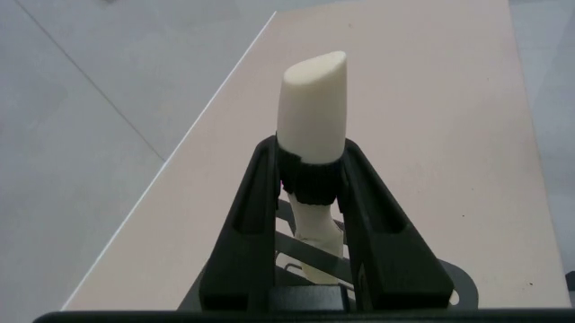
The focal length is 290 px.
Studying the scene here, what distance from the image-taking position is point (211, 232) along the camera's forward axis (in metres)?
0.475

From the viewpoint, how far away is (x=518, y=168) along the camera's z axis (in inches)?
15.20

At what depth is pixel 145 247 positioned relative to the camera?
19.51 inches

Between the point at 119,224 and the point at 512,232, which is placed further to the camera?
the point at 119,224

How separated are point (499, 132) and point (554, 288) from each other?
23.2 centimetres

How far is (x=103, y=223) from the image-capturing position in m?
0.496

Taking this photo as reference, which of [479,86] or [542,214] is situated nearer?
[542,214]

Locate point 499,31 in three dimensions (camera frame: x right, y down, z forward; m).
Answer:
(0.451, -0.283, 0.612)

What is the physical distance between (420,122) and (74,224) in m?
0.582

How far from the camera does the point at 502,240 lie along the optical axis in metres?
0.332

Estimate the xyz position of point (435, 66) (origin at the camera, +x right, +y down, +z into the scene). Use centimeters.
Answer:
(30.3, -20.2, 59.2)

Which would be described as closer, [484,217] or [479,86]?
[484,217]

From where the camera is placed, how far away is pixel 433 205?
0.385m

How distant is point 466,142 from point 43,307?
66.4cm

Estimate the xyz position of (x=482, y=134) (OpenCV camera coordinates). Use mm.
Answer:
(299, -49, 441)

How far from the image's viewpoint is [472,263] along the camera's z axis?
32.6 centimetres

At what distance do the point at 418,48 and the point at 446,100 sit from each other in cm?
19.9

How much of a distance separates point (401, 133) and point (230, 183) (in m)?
0.309

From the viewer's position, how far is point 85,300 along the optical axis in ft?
1.489

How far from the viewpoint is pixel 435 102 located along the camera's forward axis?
520 mm

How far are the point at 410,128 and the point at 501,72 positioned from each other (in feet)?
0.691
